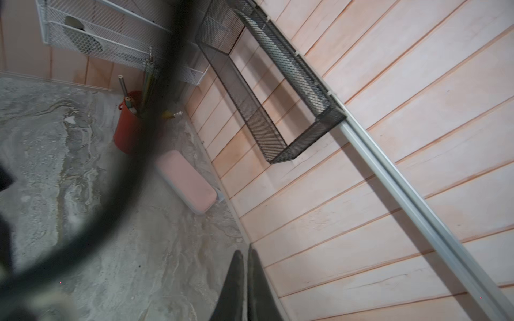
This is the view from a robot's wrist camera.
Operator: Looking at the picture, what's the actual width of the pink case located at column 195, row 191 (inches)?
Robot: 2.7in
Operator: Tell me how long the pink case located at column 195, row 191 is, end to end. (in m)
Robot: 0.169m
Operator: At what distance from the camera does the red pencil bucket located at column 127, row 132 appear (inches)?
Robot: 15.6in
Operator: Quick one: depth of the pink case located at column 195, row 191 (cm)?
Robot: 44.8cm
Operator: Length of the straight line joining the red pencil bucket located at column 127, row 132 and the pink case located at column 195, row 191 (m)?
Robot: 0.194m
